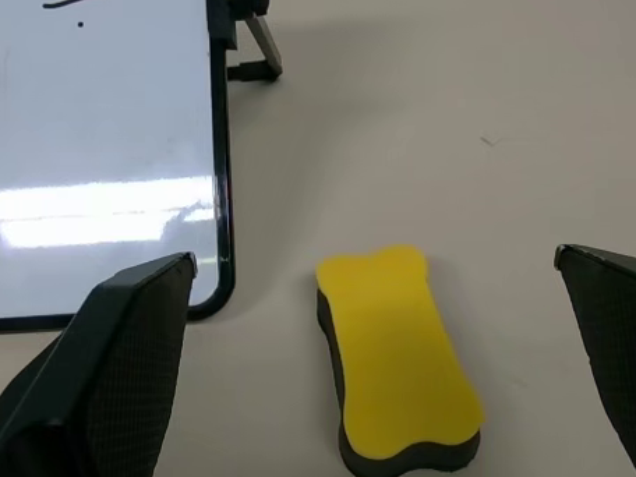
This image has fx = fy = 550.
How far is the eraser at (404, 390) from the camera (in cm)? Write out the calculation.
Actual span ≈ 6.7 cm
Opposite edges: (380, 249), (418, 469)
Span in pixels = √((418 − 380)² + (469 − 249)²) = 223 px
Distance = focal length × actual span / span in pixels = 550 × 6.7 / 223 = 16.5 cm
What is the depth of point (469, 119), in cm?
26.0
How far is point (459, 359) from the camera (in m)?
0.174
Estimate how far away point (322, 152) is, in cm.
24.6
